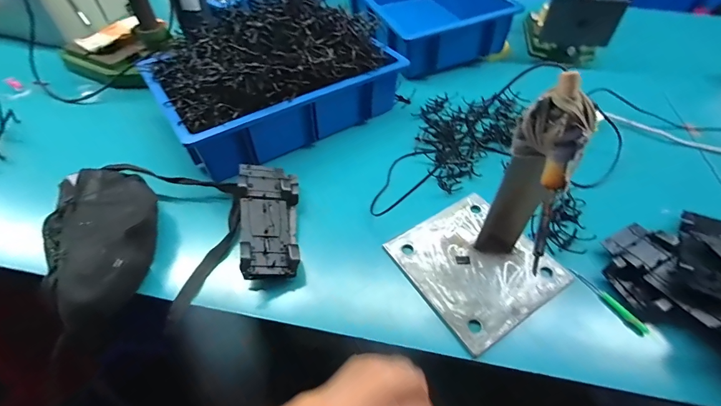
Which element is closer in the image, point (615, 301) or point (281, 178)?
point (615, 301)

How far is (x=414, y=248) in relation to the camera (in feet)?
1.734

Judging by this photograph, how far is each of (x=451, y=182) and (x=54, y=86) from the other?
3.101 feet

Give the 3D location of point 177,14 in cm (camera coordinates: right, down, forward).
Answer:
(-42.9, -44.3, 81.6)

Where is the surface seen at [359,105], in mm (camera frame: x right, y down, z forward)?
(-2, -192, 683)

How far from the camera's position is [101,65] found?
830 mm

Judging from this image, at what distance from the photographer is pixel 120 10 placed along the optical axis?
0.855 m

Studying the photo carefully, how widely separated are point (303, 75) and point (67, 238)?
42.2 cm

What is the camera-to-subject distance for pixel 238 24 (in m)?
0.637

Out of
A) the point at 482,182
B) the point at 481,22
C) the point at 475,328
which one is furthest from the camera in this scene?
the point at 481,22

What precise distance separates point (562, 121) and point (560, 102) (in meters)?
0.019

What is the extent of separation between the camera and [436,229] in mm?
551

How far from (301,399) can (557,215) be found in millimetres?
475

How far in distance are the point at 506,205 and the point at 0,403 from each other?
136.0cm

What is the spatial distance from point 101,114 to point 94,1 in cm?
25.5

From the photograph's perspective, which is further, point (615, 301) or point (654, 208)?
point (654, 208)

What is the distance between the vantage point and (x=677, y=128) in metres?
0.711

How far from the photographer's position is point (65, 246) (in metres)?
0.460

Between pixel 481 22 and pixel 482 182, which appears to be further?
pixel 481 22

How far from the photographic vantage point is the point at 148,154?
0.949m

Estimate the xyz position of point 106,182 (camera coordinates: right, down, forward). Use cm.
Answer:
(-40.6, -3.2, 55.5)

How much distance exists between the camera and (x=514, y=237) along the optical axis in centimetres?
49.3

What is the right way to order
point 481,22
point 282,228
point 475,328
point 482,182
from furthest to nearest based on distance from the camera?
point 481,22 → point 482,182 → point 282,228 → point 475,328
